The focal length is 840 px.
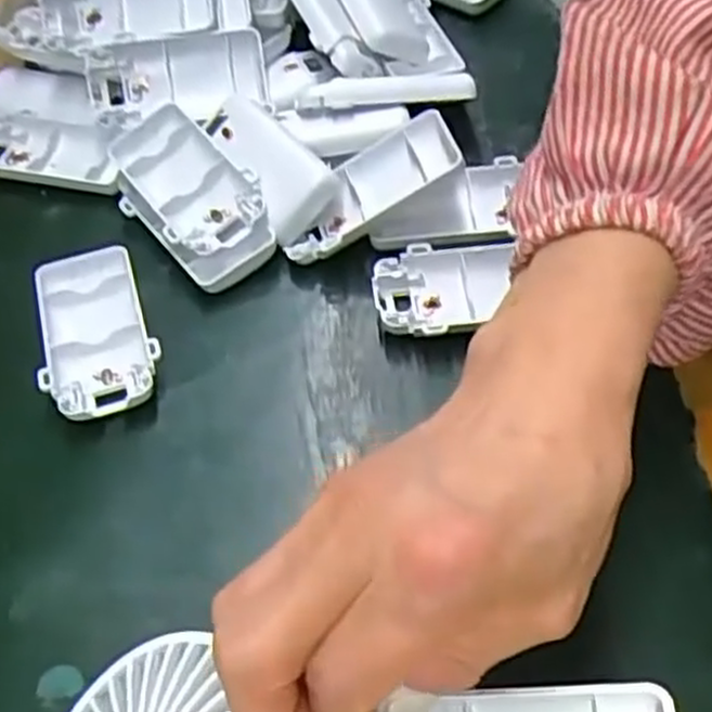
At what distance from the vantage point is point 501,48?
520 mm

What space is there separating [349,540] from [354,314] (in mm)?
219

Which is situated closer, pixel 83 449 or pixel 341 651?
pixel 341 651

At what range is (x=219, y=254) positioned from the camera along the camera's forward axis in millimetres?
404

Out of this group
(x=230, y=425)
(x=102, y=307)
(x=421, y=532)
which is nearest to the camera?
(x=421, y=532)

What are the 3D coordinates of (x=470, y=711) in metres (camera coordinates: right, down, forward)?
(0.031, 0.095, 0.220)

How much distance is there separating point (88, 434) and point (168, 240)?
104 mm

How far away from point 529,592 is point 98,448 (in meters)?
0.227

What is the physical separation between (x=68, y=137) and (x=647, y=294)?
36.0 cm

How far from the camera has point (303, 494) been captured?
345 mm

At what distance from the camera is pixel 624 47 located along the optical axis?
244mm

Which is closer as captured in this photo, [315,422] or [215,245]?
[315,422]

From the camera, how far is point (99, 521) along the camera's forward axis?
0.334 m

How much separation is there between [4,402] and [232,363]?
0.105 meters

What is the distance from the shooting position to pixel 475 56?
51.1 cm

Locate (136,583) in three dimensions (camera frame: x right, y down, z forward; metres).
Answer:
(-0.085, 0.088, 0.318)

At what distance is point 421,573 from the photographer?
179mm

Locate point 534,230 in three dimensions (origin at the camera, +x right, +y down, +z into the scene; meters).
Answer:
(0.053, -0.037, 0.256)

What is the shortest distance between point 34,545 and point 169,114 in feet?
0.775

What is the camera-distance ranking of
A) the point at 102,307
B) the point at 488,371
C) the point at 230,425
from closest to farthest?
the point at 488,371
the point at 230,425
the point at 102,307

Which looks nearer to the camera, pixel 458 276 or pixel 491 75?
pixel 458 276

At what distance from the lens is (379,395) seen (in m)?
0.373

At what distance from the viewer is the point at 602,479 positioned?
206 mm
